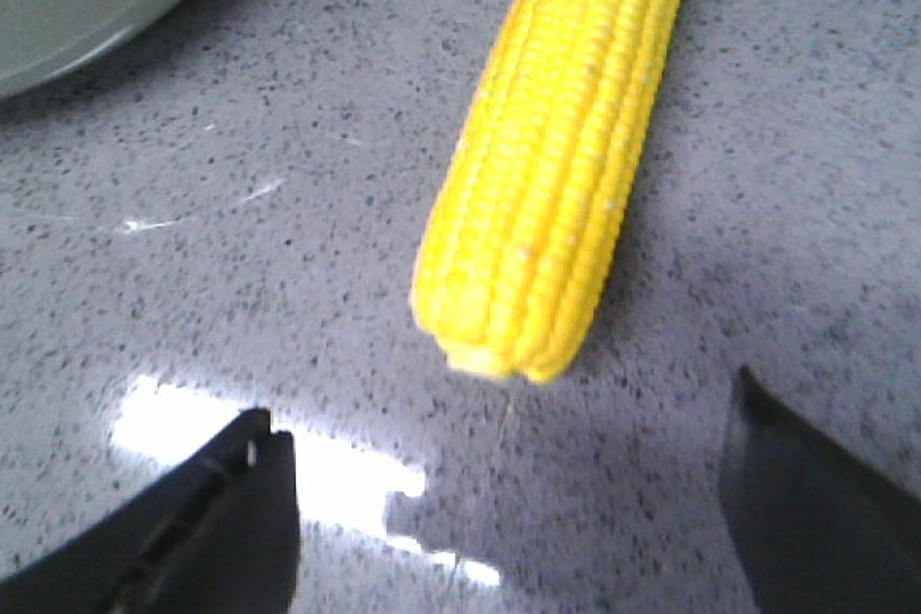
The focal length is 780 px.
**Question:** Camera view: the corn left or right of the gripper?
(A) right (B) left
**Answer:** A

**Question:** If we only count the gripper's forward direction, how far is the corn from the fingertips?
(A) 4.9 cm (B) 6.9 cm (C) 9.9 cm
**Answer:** C

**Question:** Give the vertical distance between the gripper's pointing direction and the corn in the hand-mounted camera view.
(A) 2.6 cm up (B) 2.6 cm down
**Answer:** A

